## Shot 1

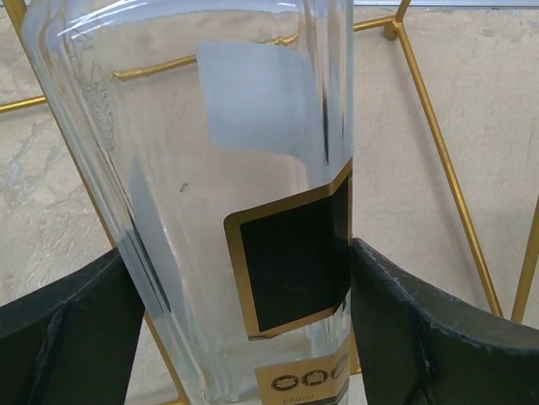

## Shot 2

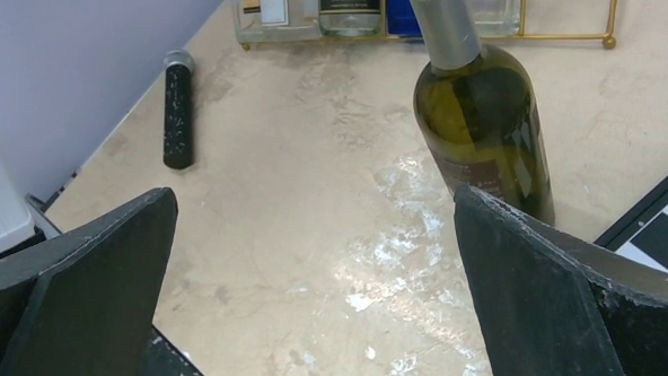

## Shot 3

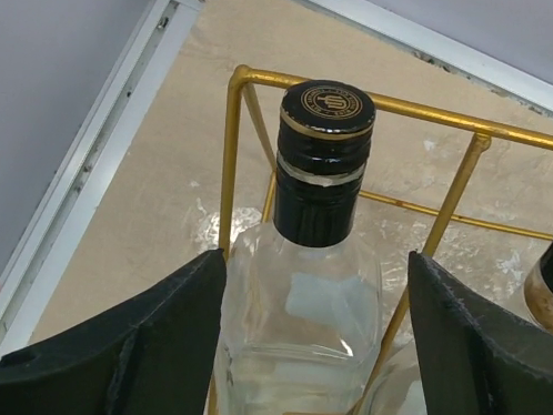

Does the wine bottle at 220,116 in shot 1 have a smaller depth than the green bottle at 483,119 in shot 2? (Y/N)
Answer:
Y
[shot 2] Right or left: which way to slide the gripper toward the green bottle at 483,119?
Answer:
right
